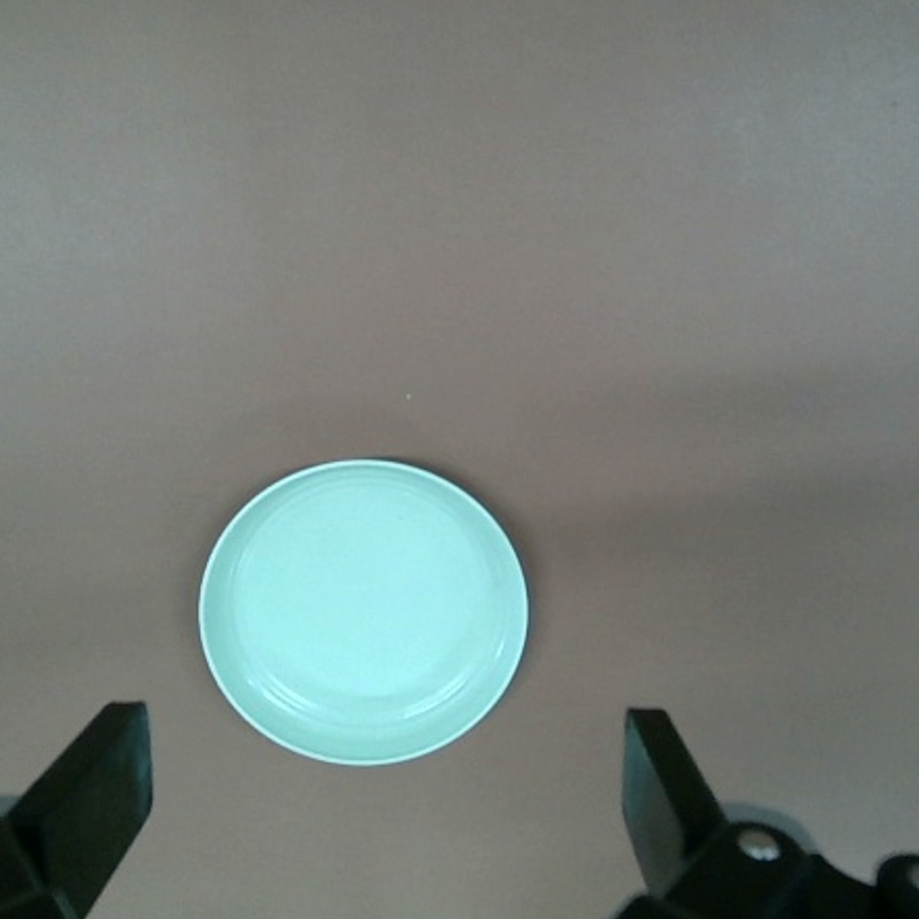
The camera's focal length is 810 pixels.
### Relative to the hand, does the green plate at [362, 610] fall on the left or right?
left

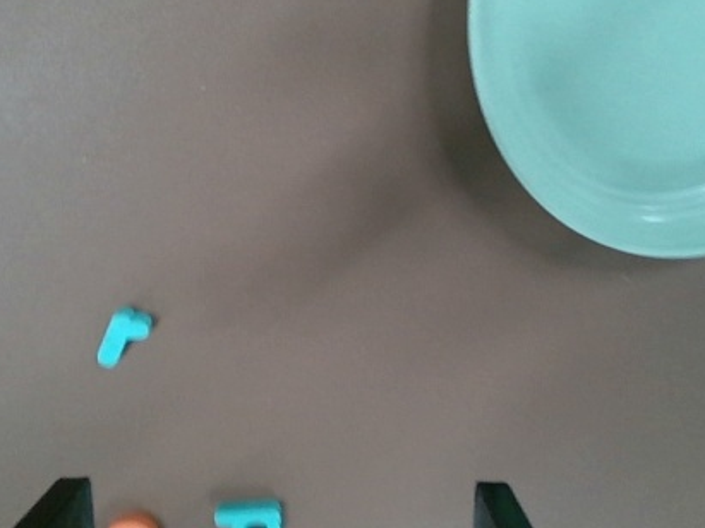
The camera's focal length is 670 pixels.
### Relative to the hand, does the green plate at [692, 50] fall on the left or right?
right

